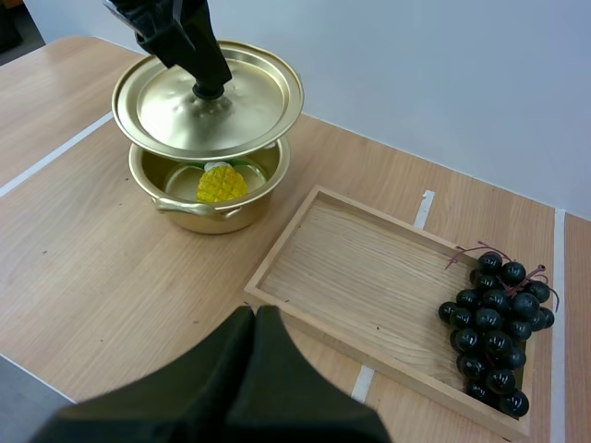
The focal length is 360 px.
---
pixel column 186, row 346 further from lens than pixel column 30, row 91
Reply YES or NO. NO
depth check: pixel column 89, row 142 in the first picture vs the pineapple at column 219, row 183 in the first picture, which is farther pixel column 89, row 142 in the first picture
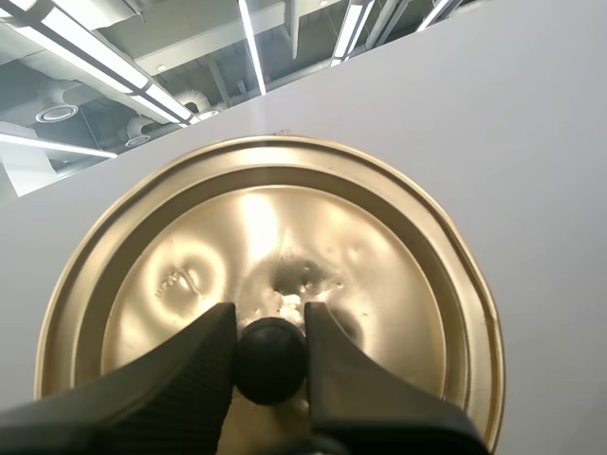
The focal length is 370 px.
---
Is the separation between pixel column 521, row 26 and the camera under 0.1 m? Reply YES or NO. NO
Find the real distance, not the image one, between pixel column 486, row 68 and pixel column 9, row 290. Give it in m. 0.410
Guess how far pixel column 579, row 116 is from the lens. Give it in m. 0.298
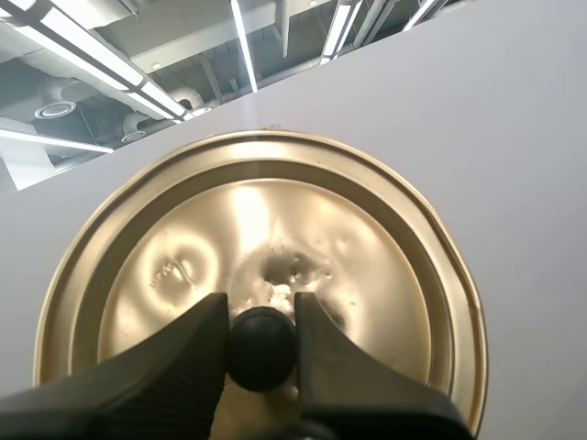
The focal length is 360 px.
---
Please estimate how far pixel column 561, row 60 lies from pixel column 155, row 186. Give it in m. 0.361
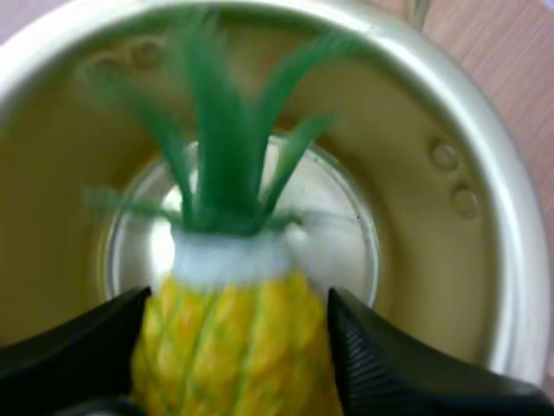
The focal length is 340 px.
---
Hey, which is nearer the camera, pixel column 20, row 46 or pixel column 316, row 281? pixel column 20, row 46
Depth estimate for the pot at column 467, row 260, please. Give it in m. 0.098
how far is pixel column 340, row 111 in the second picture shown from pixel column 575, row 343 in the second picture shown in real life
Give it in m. 0.236
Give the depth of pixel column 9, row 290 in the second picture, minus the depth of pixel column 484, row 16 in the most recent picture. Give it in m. 0.087
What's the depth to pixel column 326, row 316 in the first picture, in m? 0.345
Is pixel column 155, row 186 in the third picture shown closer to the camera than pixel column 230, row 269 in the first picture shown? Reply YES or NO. YES
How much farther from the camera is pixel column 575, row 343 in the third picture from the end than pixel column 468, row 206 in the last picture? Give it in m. 0.148
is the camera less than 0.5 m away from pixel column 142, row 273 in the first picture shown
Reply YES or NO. YES
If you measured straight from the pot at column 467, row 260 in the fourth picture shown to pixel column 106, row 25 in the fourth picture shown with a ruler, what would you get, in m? 0.121
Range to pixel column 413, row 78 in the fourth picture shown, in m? 0.091
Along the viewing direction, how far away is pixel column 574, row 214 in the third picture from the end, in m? 0.272
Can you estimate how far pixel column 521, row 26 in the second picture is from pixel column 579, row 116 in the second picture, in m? 0.098
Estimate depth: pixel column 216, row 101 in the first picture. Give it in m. 0.327
